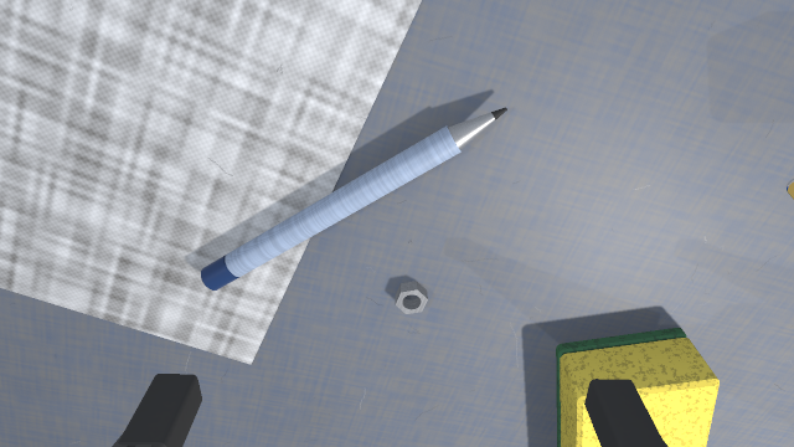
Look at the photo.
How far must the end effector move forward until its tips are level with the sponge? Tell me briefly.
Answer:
About 3.8 inches, forward only.
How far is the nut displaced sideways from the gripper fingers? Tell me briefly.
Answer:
Looks like 0.3 inches right.
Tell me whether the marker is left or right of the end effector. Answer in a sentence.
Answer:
That's left.
